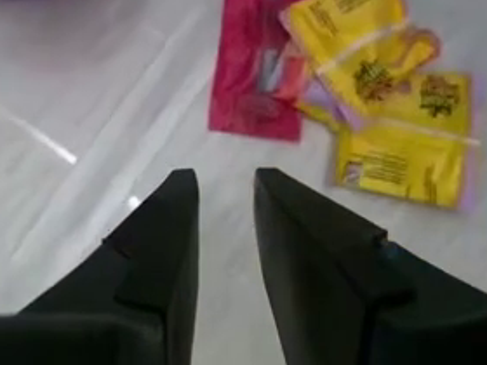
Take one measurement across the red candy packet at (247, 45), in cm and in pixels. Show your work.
True span ≈ 4.4 cm
Endpoints: (220, 43), (295, 51)
Apparent span = √((295 − 220)² + (51 − 43)²) = 75 px
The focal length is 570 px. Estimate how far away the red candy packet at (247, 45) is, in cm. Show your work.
Distance = focal length × true span ÷ apparent span = 570 × 4.4 ÷ 75 = 33.4 cm
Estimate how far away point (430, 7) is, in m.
0.341
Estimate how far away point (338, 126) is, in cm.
31.9
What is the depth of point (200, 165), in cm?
32.6
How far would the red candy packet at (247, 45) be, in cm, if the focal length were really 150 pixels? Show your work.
Distance = focal length × true span ÷ apparent span = 150 × 4.4 ÷ 75 = 8.8 cm
